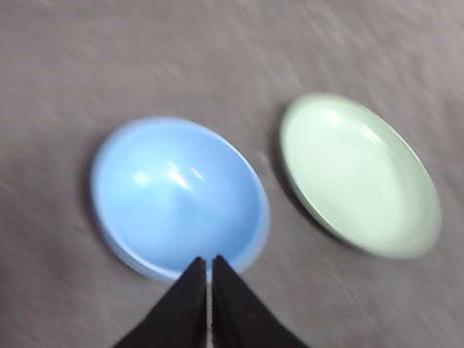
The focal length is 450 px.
Does dragging the plate @ (360, 173) leftward take it away from the middle of the image?
Answer:
no
Starting at the middle of the photo, does the path to the plate @ (360, 173) head away from or towards the right border?
Answer:
towards
